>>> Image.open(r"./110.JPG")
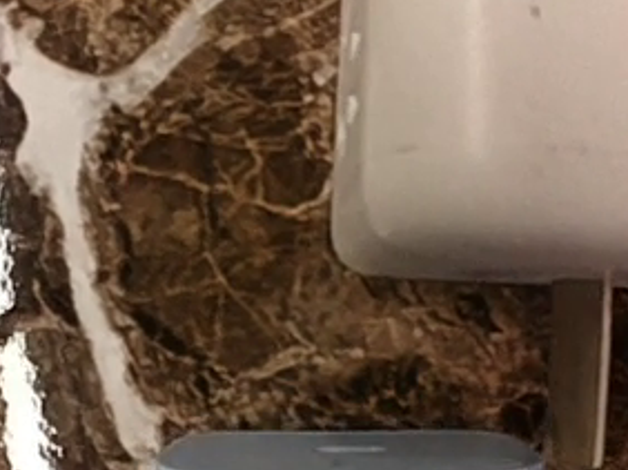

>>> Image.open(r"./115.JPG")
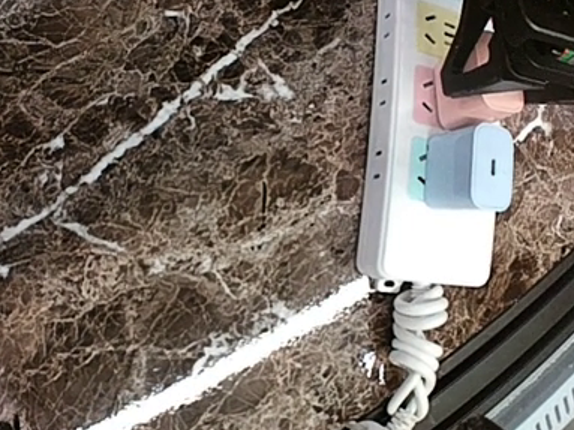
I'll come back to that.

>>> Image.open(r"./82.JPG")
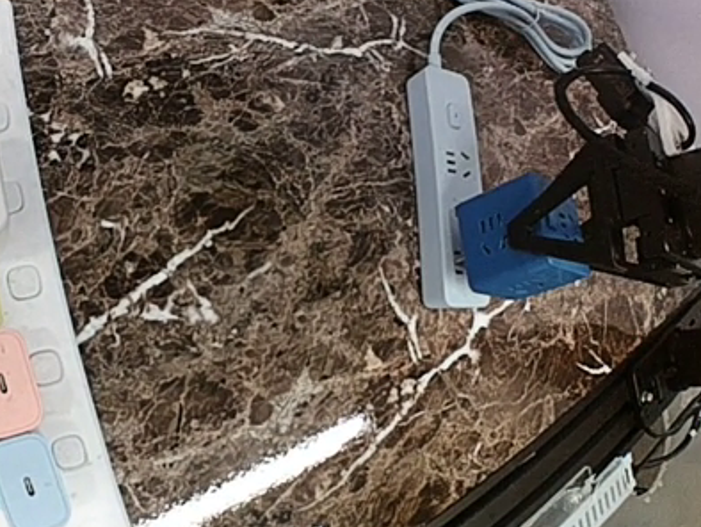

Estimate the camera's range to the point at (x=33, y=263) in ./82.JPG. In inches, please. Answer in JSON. {"estimate_in": 10.2}
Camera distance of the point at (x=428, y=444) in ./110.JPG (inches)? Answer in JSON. {"estimate_in": 3.4}
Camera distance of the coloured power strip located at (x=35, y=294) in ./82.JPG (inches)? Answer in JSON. {"estimate_in": 10.2}
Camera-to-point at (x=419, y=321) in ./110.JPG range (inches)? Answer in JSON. {"estimate_in": 4.0}
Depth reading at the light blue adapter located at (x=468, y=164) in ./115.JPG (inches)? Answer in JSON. {"estimate_in": 9.4}
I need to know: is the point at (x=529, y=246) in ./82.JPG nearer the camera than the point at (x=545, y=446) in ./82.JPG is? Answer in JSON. {"estimate": true}
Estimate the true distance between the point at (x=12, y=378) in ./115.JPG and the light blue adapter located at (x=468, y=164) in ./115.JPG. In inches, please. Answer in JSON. {"estimate_in": 10.0}
